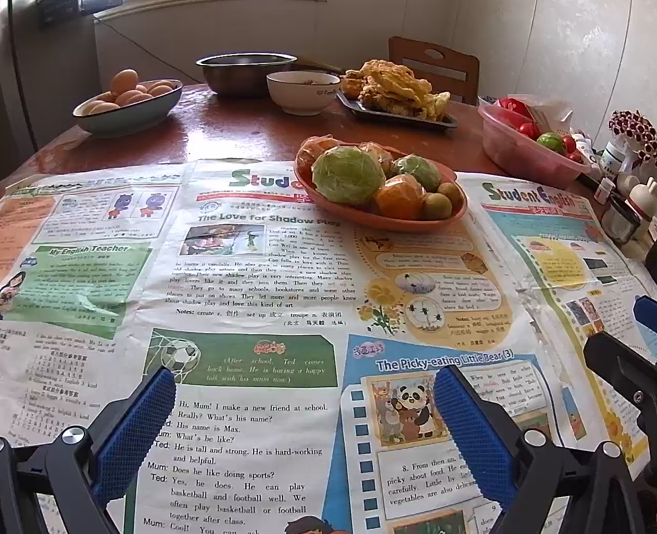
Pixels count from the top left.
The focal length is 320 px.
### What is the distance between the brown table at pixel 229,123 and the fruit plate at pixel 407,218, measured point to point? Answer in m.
0.311 m

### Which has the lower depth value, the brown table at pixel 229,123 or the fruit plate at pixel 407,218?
the fruit plate

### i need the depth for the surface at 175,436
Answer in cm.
12.6 cm

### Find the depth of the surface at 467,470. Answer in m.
0.130 m

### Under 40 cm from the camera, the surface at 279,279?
yes

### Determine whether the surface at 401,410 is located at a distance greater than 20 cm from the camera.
no

